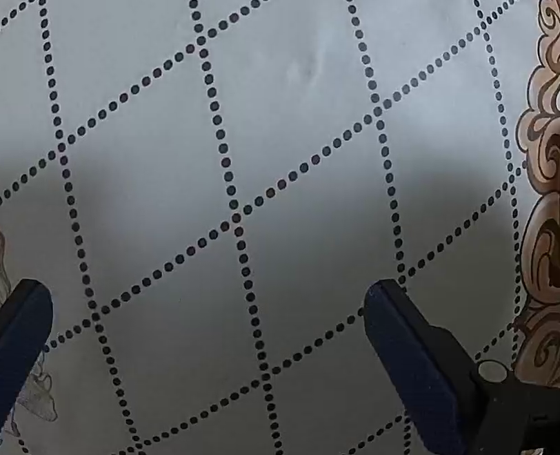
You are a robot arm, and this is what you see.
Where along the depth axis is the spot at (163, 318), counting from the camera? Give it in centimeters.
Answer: 22.2 cm
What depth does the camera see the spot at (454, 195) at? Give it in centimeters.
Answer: 23.4 cm
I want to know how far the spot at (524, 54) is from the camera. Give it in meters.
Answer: 0.228 m
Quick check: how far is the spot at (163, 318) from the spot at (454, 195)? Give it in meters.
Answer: 0.179 m
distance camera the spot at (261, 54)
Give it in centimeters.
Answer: 20.6 cm
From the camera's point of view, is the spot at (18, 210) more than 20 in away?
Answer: no
